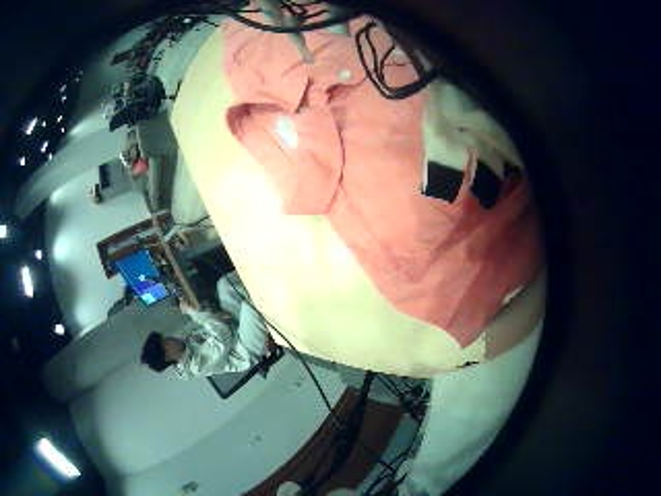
In this picture, how far from the camera is the surface at 139,226?

About 2.99 meters

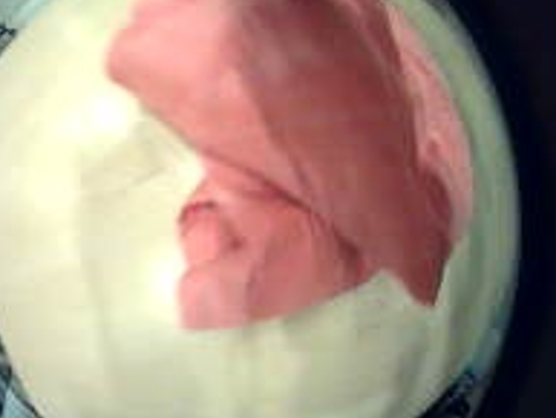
In this picture, how far from the camera is the surface at 151,376?

About 0.15 meters

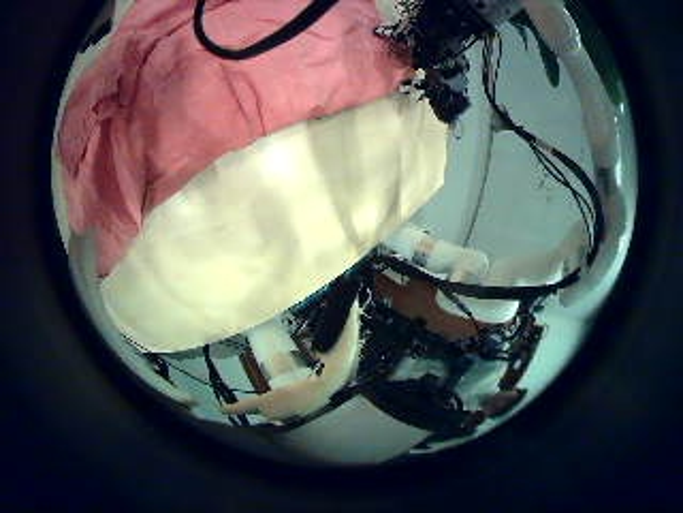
In this picture, how far from the camera is the surface at 423,214?

About 1.34 meters

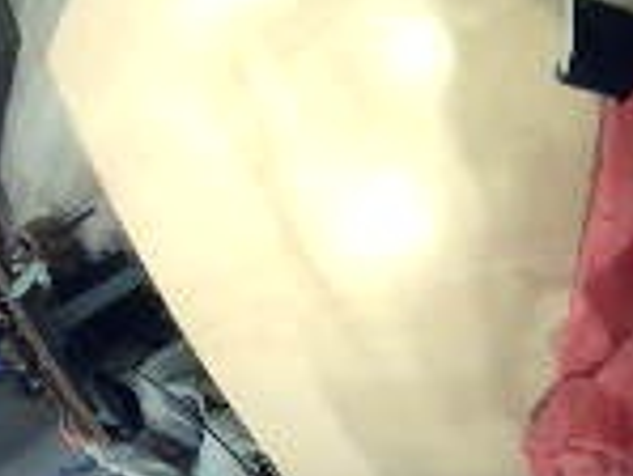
In this picture, how far from the camera is the surface at 265,376?

About 0.27 meters

